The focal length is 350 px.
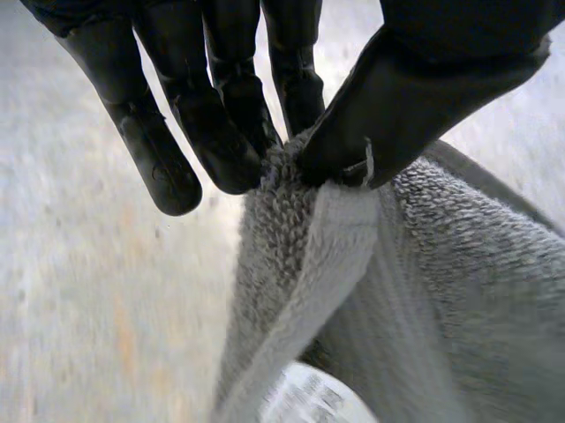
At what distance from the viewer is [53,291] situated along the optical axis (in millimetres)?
475

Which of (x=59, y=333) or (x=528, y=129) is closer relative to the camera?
(x=59, y=333)

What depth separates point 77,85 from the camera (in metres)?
0.681

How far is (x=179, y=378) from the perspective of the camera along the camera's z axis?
42.6cm

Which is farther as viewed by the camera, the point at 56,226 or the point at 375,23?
the point at 375,23

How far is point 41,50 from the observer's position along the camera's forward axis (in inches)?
28.69

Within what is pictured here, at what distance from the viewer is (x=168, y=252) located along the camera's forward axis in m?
0.512

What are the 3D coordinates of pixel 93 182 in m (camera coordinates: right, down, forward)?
(-0.314, -0.052, 0.569)

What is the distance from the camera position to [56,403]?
40.9 cm

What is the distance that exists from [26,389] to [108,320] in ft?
0.369

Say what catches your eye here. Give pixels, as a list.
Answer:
- towel (353, 292)
- white label (310, 400)

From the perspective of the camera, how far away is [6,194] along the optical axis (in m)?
0.549

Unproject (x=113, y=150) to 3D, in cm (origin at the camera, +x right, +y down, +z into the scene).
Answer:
(-29.8, -11.3, 60.5)

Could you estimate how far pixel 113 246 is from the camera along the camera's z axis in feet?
1.684

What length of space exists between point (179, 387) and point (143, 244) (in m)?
0.209

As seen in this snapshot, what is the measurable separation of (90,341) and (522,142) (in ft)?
2.793

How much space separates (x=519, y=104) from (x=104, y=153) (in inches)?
34.43

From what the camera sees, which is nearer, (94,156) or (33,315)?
(33,315)
